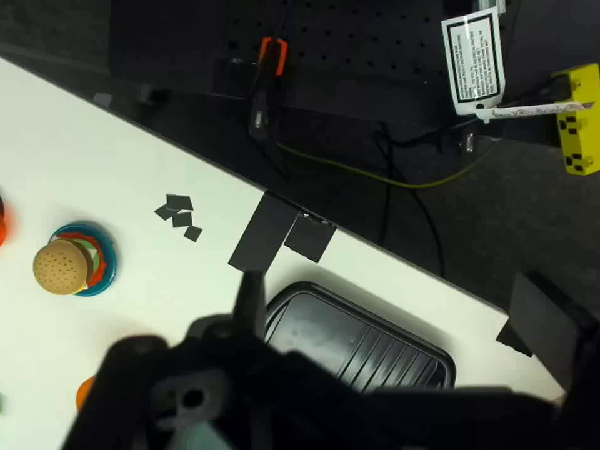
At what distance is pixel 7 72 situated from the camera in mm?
570

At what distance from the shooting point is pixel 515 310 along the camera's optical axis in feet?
0.51

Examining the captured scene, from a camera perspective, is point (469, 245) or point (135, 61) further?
point (469, 245)

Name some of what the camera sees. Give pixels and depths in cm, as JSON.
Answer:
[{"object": "burger", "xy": [62, 266], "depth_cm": 54.7}]

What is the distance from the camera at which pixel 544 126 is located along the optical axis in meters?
0.51

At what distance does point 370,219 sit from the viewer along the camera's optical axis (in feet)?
4.45

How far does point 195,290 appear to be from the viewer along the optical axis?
1.980 feet

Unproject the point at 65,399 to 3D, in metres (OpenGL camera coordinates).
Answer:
(-0.337, -0.252, -0.659)

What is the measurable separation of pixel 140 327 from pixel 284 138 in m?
0.83

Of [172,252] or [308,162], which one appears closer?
[172,252]

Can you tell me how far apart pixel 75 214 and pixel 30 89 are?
163 mm

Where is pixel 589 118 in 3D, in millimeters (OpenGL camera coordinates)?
(292, 108, -465)

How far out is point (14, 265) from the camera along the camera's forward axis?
0.62 m

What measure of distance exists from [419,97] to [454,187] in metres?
0.86

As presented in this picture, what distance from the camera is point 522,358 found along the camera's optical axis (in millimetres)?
575

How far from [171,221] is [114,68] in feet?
0.64

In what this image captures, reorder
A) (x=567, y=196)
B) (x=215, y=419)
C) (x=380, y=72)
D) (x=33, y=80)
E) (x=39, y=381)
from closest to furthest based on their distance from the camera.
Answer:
(x=215, y=419) < (x=380, y=72) < (x=33, y=80) < (x=39, y=381) < (x=567, y=196)

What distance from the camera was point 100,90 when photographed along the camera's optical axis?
130.9 centimetres
